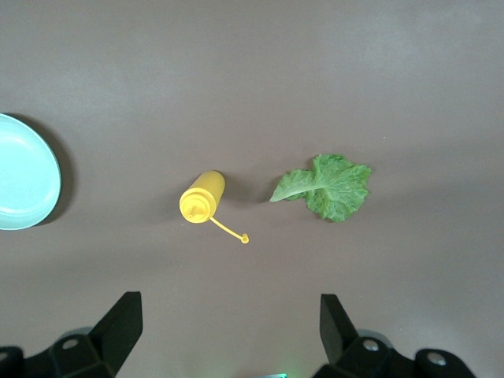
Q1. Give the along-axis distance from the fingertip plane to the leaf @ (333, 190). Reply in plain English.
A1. In the gripper's forward direction, the gap from the tips to the leaf @ (333, 190) measures 35 centimeters.

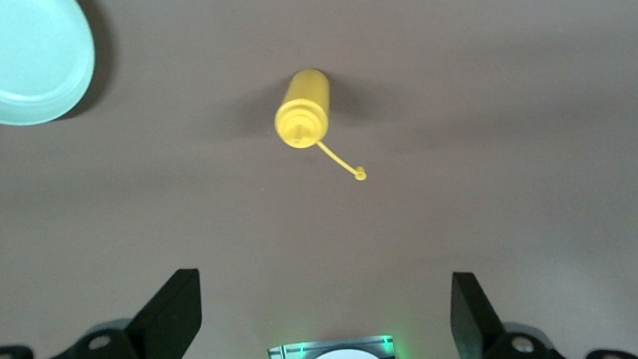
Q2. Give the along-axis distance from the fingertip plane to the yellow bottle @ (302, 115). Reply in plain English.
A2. In the gripper's forward direction, the gap from the tips to the yellow bottle @ (302, 115) measures 22 centimeters.

